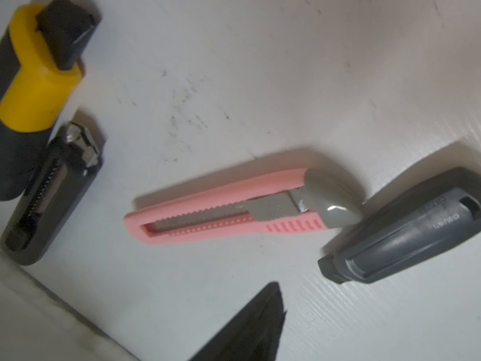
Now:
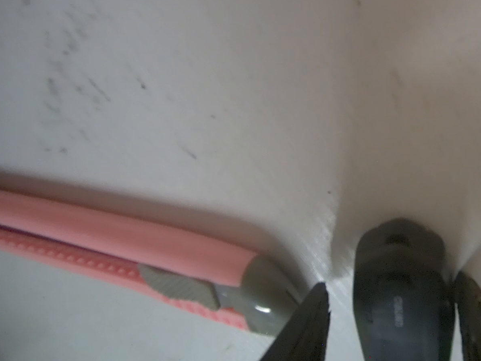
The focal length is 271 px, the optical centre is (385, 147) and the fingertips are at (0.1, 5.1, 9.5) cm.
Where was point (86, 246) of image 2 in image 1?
[202, 208]
